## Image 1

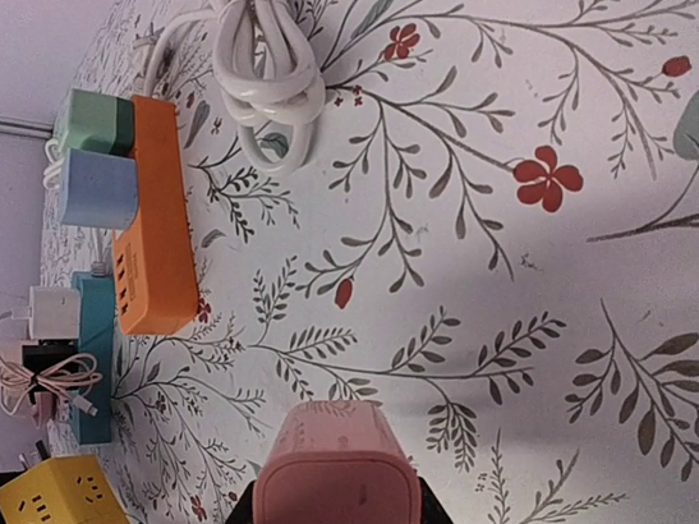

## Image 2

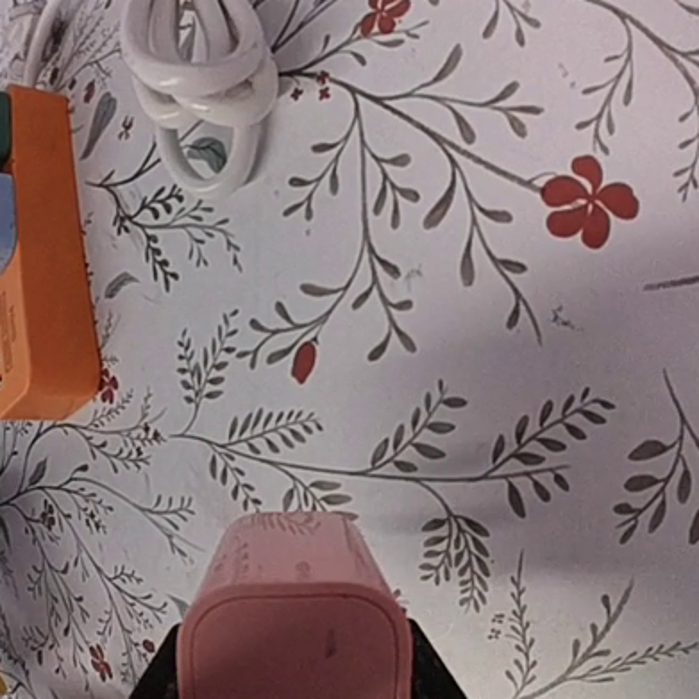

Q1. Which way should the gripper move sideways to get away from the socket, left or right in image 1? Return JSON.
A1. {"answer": "right"}

